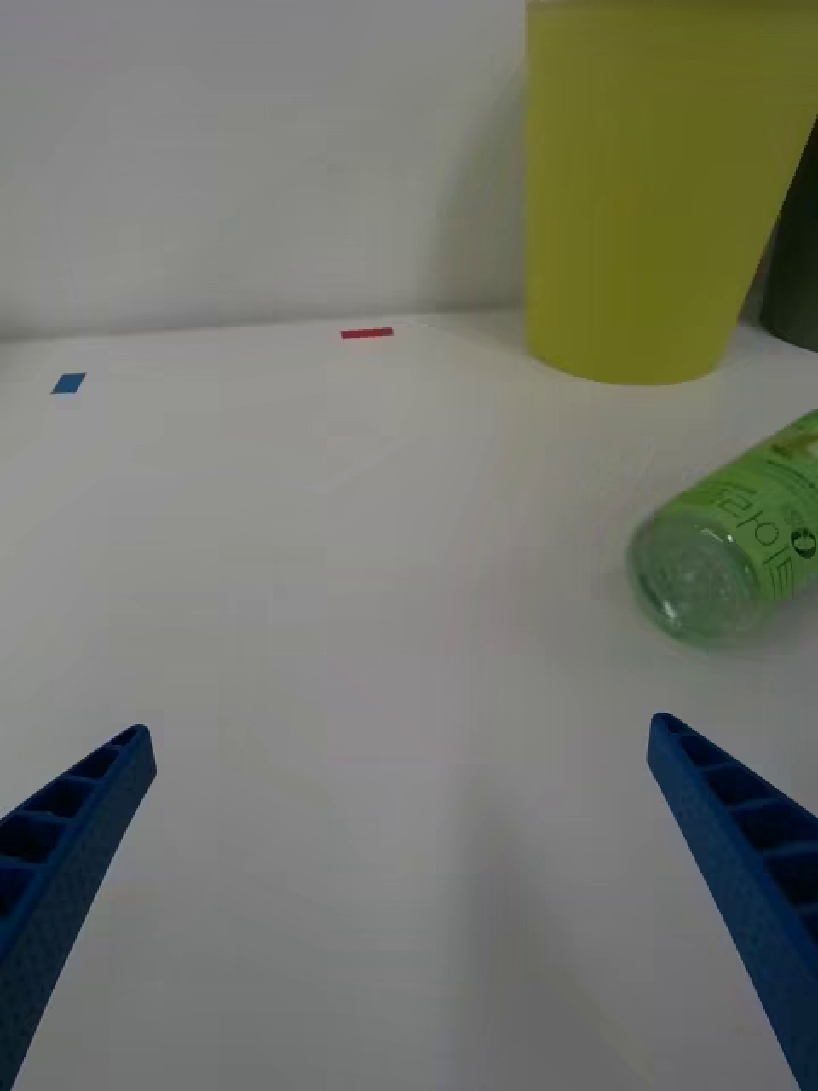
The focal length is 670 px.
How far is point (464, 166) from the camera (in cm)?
55.5
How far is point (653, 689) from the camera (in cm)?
27.5
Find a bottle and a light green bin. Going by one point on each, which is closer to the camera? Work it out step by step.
Bottle: pixel (733, 554), depth ~ 25.8 cm
Light green bin: pixel (658, 188), depth ~ 41.1 cm
Comparison: 25.8 < 41.1
Closer to the camera: bottle
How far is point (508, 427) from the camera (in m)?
0.450
